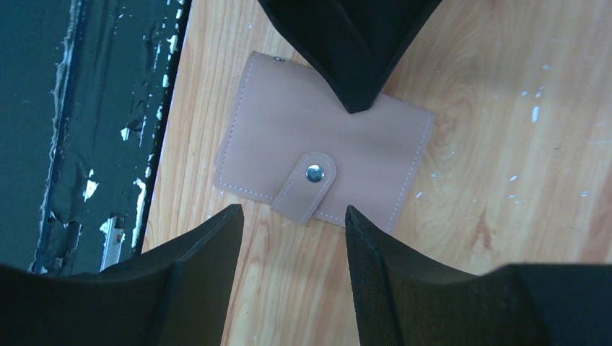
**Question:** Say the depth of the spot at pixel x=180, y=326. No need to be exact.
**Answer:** 3 in

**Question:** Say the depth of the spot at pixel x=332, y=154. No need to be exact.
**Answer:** 7 in

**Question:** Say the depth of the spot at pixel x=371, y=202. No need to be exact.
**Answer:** 7 in

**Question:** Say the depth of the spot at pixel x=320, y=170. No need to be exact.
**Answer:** 7 in

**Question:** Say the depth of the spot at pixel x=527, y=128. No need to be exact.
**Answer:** 7 in

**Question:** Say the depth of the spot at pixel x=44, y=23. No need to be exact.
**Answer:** 7 in

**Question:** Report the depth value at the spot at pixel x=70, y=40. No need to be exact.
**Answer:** 8 in

